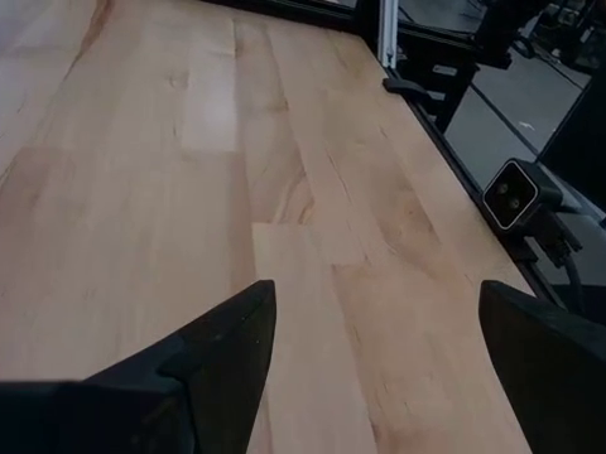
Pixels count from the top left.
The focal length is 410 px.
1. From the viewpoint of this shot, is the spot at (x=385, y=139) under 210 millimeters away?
nope
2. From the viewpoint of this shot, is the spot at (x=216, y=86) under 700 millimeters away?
yep
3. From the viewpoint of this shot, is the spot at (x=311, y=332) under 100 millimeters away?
nope
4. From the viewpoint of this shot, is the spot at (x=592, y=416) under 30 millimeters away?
nope
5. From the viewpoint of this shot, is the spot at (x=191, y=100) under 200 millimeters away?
nope
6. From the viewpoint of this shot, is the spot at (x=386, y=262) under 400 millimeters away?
yep
